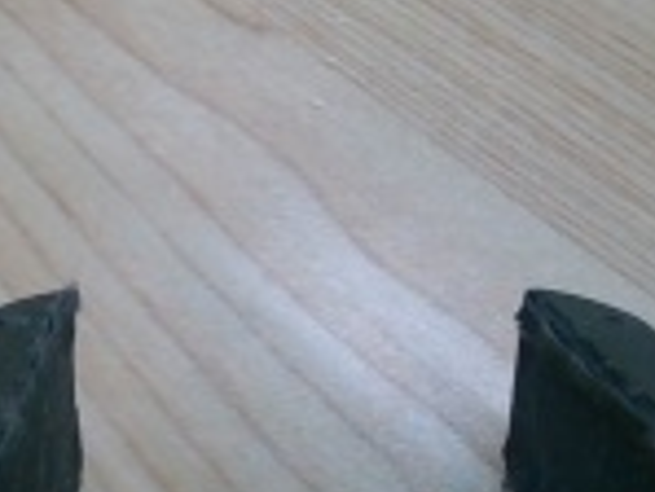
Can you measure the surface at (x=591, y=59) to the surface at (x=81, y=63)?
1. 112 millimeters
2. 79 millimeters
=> 2
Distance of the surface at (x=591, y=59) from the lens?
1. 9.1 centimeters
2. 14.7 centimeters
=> 2
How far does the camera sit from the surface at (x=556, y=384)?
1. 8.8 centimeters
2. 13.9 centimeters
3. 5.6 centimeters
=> 1
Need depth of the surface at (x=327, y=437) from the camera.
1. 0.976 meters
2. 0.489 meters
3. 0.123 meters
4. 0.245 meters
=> 3
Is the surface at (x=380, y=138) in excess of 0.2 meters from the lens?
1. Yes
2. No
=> 2
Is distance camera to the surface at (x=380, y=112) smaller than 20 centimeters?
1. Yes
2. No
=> 1
